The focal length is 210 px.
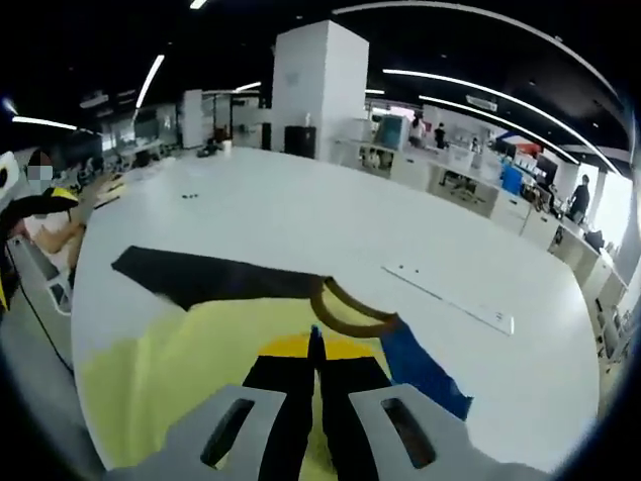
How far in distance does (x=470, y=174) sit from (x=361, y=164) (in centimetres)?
207.1

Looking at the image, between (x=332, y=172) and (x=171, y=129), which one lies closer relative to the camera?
(x=332, y=172)

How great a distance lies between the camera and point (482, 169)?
5.281ft

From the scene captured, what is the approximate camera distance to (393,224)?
54.8cm

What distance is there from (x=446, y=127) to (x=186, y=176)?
686.5cm

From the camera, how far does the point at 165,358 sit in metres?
0.188

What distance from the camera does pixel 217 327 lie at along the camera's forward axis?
24.7cm

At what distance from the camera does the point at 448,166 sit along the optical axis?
178.4cm

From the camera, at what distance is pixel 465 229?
56.6cm

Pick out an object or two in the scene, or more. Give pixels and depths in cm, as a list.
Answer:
- black sleeve (200,275): 33.1 cm
- blue sleeve (423,372): 20.7 cm
- collar (347,301): 31.3 cm

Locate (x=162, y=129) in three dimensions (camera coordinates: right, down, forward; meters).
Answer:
(-4.656, -3.296, 4.410)

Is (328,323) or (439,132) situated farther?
(439,132)

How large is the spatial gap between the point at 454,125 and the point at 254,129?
604.5 cm

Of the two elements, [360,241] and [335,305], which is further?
[360,241]

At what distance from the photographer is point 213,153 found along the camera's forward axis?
133.1 cm

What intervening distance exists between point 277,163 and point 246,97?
6.166 metres

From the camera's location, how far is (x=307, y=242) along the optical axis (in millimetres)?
450

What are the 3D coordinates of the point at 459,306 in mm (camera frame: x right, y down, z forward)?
(246, 116, 307)
